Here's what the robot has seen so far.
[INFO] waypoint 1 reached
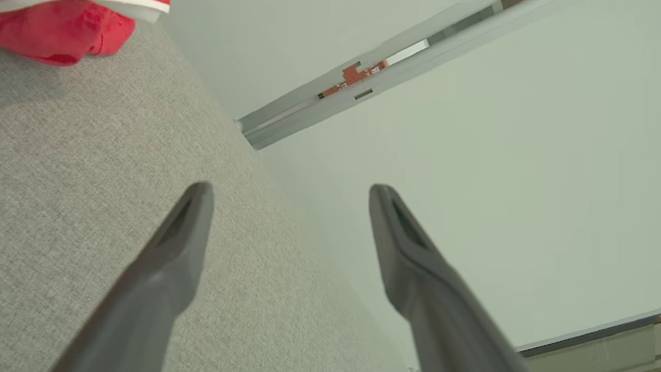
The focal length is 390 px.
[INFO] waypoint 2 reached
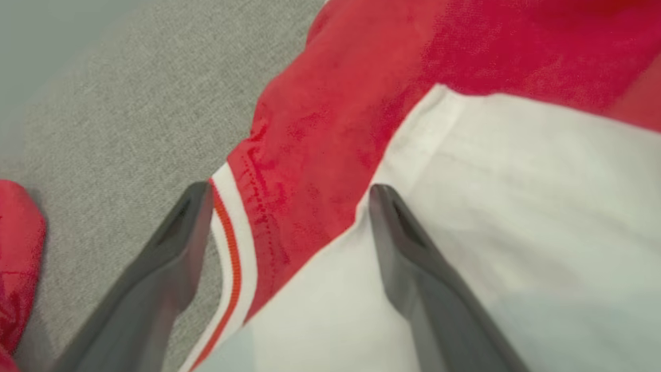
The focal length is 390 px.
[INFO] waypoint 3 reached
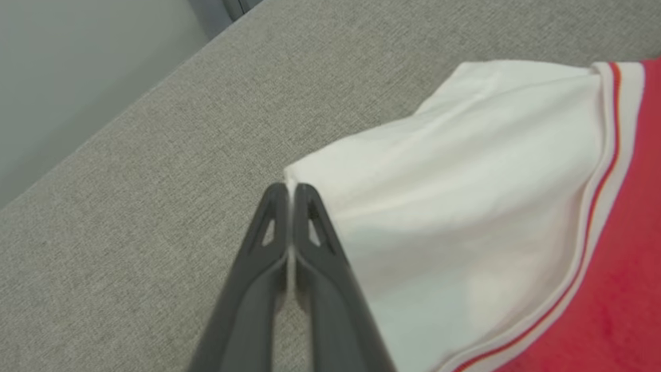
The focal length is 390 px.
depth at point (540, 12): 230 mm
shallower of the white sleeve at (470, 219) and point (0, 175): the white sleeve at (470, 219)
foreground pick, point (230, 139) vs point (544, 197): point (544, 197)
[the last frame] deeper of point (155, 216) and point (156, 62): point (156, 62)
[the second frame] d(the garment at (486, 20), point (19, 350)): 204 mm
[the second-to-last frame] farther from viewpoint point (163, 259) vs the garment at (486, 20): the garment at (486, 20)
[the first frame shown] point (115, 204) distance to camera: 220 mm
